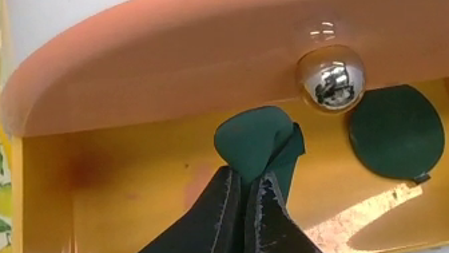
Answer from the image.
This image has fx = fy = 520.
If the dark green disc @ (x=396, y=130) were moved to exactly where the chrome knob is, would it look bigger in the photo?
yes
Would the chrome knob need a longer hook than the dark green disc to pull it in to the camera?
no
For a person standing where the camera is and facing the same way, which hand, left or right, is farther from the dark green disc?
left
